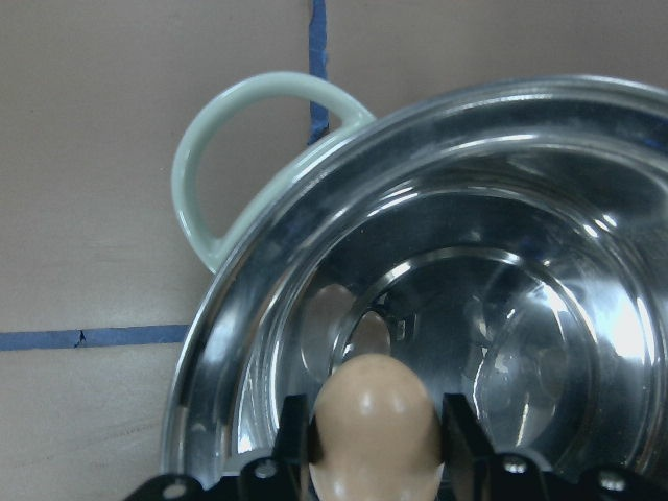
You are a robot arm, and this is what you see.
Depth check: is pixel (x=305, y=80) in front of pixel (x=451, y=276) from the camera's point of view? Reply YES or NO.
YES
Estimate depth: pixel (x=383, y=370). Use metres. No need to be exact. Just the number.
0.15
I'd like the distance from the camera to pixel (x=503, y=396). Use metres. No need to be exact. Just the number.
0.24
